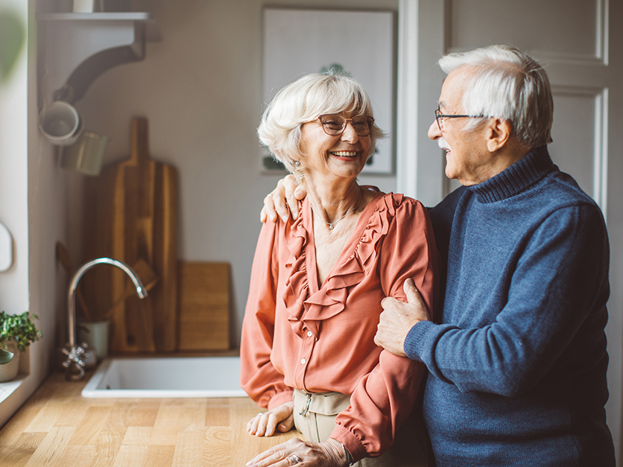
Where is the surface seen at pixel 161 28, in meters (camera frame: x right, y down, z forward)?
(-0.60, -0.81, 2.02)

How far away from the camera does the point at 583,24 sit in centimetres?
169

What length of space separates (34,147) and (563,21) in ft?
5.61

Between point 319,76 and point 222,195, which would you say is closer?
point 319,76

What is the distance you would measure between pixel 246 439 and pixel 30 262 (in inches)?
32.0

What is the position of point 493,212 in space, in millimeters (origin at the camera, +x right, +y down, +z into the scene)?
(363, -41, 1024)

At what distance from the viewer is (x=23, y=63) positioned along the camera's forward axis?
1.43m

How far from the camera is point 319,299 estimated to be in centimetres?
109

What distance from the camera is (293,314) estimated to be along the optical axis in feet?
3.67

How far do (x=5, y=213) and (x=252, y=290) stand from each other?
0.76 meters

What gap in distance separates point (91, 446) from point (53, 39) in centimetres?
124

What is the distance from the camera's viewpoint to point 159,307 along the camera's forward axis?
6.70 feet

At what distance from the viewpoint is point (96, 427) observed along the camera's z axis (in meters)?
1.30

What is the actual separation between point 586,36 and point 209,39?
1.37 meters

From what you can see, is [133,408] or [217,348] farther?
[217,348]

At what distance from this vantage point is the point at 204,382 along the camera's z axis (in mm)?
1972

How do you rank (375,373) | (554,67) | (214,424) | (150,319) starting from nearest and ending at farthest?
(375,373), (214,424), (554,67), (150,319)

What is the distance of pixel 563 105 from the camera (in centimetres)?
170

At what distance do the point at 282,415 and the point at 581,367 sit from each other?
0.68 m

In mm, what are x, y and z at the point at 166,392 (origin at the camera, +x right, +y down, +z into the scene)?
(-439, 480, 1540)

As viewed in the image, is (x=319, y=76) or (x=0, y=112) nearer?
(x=319, y=76)

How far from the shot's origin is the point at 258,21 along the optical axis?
205 centimetres

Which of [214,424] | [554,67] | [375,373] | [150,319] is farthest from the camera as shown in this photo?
[150,319]
